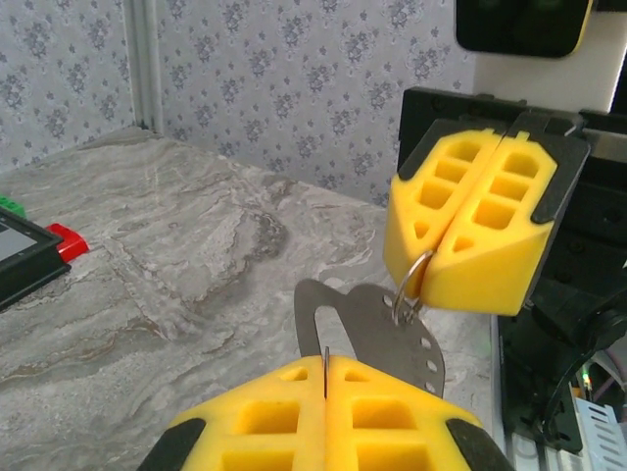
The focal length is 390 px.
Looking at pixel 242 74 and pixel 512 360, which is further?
pixel 242 74

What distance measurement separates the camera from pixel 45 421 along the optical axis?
11.87 inches

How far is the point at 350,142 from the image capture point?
0.721 meters

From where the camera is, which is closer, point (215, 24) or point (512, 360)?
point (512, 360)

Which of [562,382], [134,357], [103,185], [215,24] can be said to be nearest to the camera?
[134,357]

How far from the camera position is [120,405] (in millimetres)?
322

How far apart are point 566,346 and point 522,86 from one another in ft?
1.048

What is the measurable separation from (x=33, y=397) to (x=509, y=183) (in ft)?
1.259

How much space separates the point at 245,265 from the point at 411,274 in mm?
399

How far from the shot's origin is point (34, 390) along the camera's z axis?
1.047ft

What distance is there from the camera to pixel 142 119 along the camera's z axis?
2.704 feet

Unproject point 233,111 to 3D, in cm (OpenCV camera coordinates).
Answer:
(-17.1, -25.1, 77.3)

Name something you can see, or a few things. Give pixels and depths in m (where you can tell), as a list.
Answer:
- key (326,362): 0.086 m
- keyring (399,296)

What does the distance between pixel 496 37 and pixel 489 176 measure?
0.053m

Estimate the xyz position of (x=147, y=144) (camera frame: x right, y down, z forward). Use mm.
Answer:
(-319, -170, 714)

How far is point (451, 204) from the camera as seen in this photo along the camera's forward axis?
119 mm

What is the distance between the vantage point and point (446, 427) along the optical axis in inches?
2.39

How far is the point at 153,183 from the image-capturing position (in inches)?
23.98
